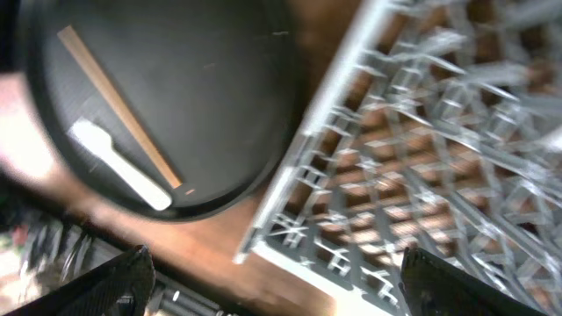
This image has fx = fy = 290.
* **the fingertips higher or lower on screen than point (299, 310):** higher
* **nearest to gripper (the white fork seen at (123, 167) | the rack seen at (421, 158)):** rack
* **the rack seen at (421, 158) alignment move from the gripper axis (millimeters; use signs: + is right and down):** [152, 56]
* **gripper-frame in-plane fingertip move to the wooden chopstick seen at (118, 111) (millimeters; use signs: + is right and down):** [-210, 27]
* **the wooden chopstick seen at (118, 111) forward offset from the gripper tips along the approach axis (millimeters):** 288
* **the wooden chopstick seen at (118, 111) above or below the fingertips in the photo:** above
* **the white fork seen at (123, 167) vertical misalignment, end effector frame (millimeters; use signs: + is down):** 101
